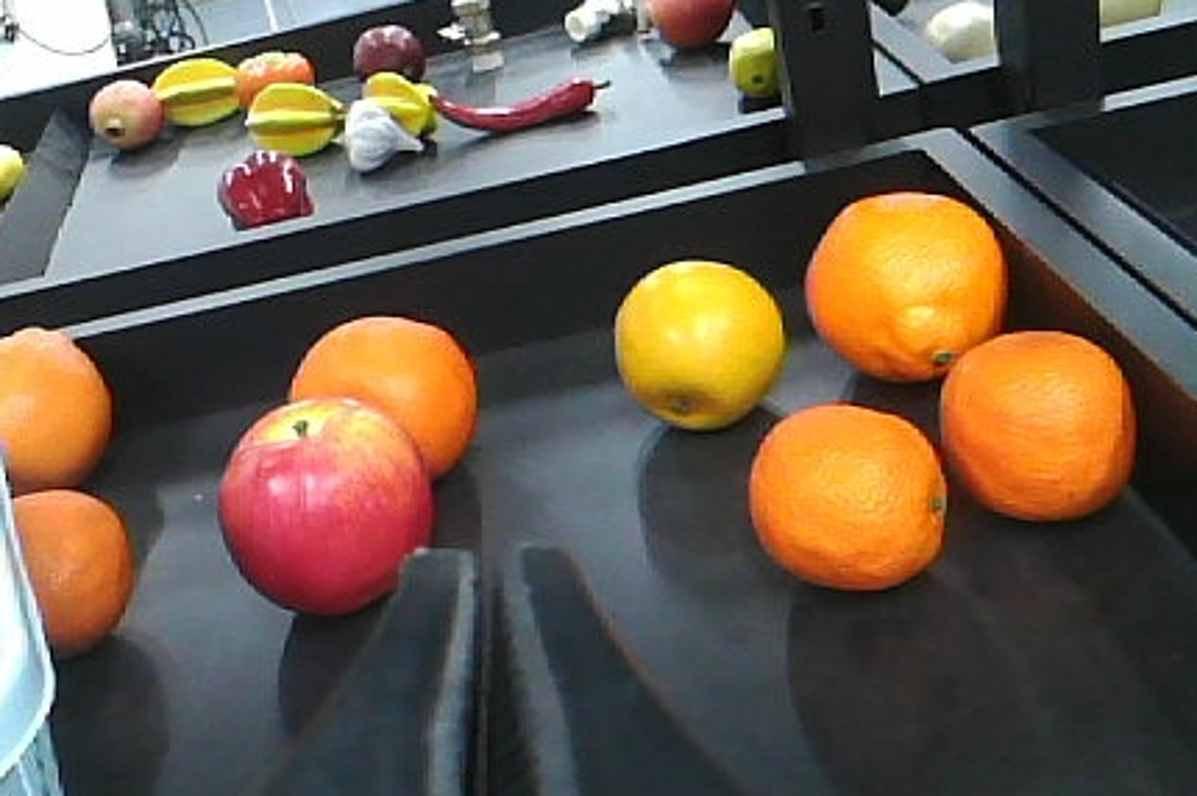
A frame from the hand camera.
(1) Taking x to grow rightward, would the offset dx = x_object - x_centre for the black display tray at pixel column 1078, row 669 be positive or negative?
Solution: positive
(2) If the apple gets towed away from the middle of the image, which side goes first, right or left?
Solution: left
